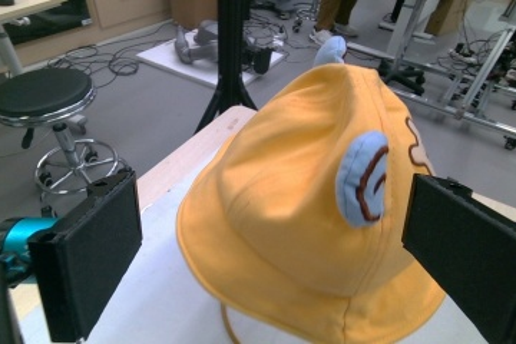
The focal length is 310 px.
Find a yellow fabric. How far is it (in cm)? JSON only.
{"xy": [317, 275], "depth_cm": 17.2}
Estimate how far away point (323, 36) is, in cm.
260.6
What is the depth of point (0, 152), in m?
1.484
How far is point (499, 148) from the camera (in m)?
1.669
